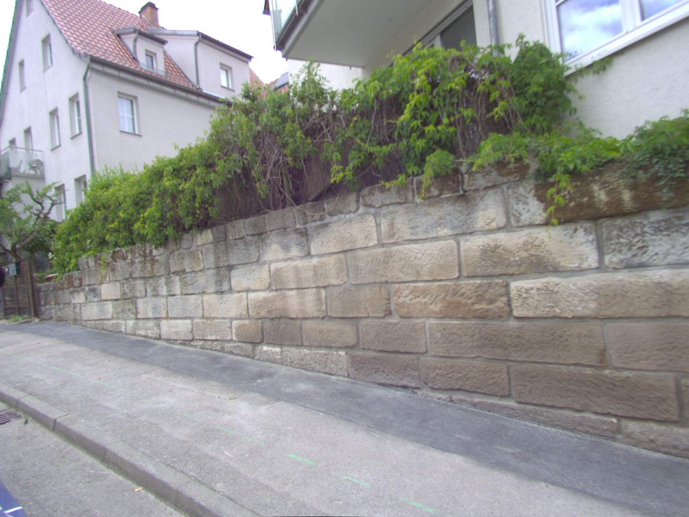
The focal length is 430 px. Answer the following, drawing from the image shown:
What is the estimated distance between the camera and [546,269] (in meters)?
3.15

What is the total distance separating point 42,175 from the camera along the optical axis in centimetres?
1575

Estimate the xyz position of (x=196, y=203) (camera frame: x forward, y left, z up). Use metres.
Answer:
(5.76, 2.03, 0.73)

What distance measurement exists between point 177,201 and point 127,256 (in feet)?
4.64

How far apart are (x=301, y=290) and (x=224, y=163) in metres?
1.71

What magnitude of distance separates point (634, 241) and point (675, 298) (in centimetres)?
39

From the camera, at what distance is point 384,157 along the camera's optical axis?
4006 mm

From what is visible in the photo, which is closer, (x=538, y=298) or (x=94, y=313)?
(x=538, y=298)

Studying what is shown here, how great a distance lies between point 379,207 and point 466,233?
87 centimetres

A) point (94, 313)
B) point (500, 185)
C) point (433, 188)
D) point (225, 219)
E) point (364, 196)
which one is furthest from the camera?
point (94, 313)

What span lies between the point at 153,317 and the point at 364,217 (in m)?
4.19

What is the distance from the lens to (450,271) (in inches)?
141

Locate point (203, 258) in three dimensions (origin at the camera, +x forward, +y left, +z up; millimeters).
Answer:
(5790, 1938, 2)

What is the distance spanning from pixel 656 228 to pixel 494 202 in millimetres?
1000

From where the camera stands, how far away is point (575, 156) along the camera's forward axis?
297 cm

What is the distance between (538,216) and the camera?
3.17 m

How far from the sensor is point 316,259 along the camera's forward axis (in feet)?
14.8

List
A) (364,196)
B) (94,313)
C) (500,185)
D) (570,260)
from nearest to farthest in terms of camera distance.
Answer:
(570,260)
(500,185)
(364,196)
(94,313)

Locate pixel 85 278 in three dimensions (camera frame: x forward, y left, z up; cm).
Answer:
(794, 495, -38)

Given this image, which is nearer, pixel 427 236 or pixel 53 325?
pixel 427 236

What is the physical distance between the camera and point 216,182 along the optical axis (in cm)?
573

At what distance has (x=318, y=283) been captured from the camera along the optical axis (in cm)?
450
